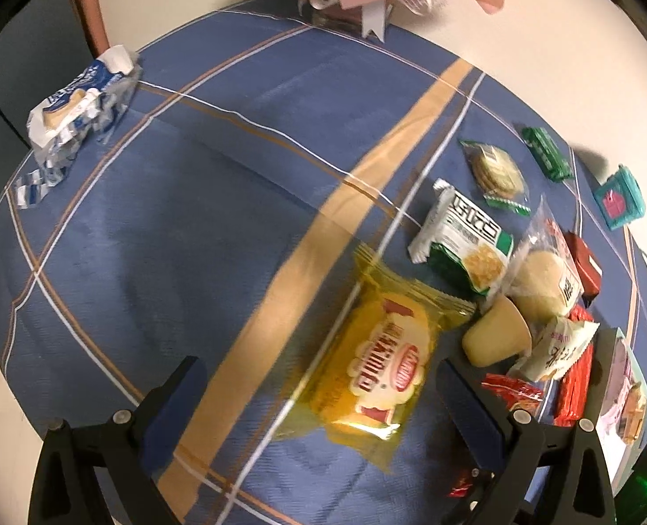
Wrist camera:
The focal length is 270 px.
The bun packet near 542,273: more than 0.26 metres from the lens or not?
a) No
b) Yes
a
For this image, is the camera closer to the yellow cake packet near 378,354 or not, when compared with the jelly cup near 495,336?
a) Yes
b) No
a
Can you estimate how far the green-white cracker packet near 467,242 is from the bun packet near 542,273?
a) 0.120 metres
b) 0.062 metres
b
How far back from the lens is the spot at 372,145?
a) 0.206 metres
b) 0.448 metres
c) 0.094 metres
d) 0.975 metres
a
Using depth, how far is the yellow cake packet near 378,354 from the jelly cup near 495,336?
a) 0.023 metres
b) 0.178 metres
c) 0.046 metres
d) 0.090 metres
d
